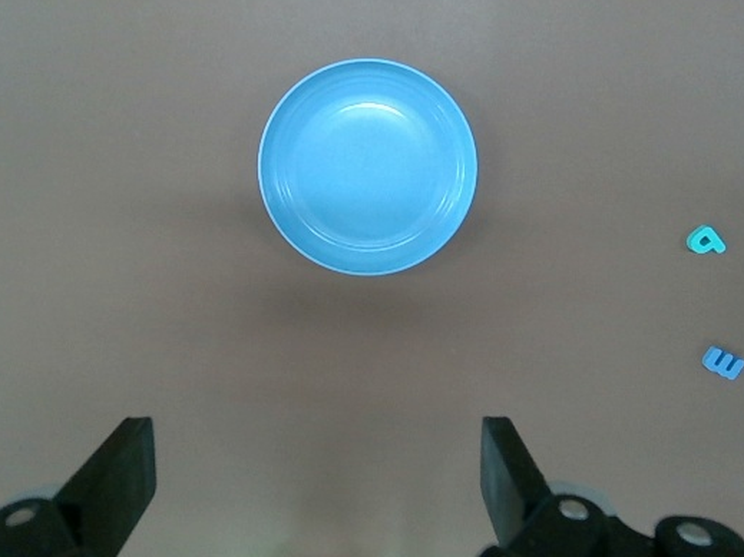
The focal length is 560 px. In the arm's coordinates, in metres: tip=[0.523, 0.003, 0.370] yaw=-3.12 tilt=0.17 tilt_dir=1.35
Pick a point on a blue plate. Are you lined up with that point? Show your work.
Blue plate: pixel (367, 159)
Where the gripper would land: (359, 185)
Error right in the picture ≈ 0.009 m
Error up in the picture ≈ 0.025 m
Picture right, in the arm's axes = (cos(yaw), sin(yaw)) = (cos(-3.12), sin(-3.12)) = (-1.000, -0.022)
Picture up, in the arm's axes = (-sin(yaw), cos(yaw)) = (0.022, -1.000)
Move = error right × picture right + error up × picture up = 0.009 × (-1.000, -0.022) + 0.025 × (0.022, -1.000) = (-0.008, -0.025) m
Goal = tip + move = (0.523, 0.003) + (-0.008, -0.025) = (0.515, -0.022) m
Distance to move = √((-0.008)² + (-0.025)²) = 0.026 m
Lined up (within 0.02 m)? 0.026 ≥ 0.02, so no
